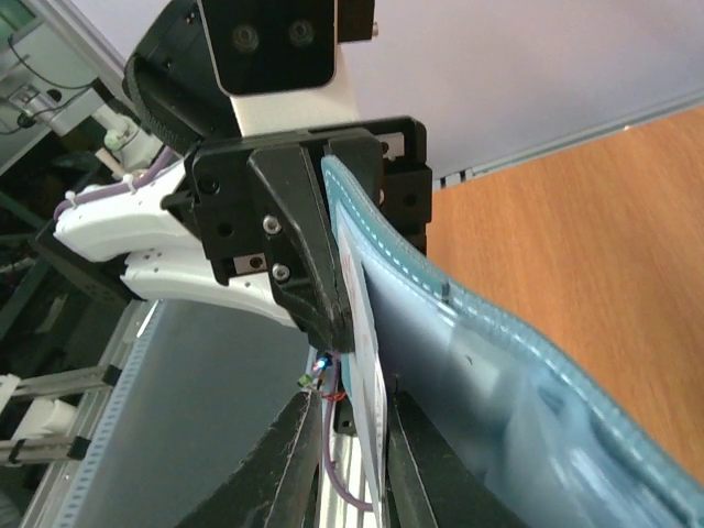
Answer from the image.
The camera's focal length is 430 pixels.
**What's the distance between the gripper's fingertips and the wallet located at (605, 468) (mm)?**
52

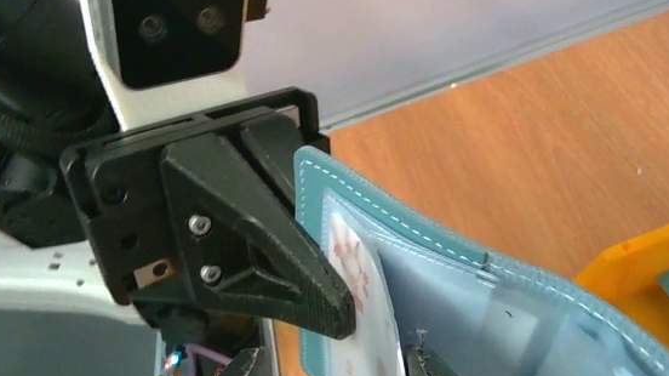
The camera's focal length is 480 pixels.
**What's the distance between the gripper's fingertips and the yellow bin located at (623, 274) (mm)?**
355

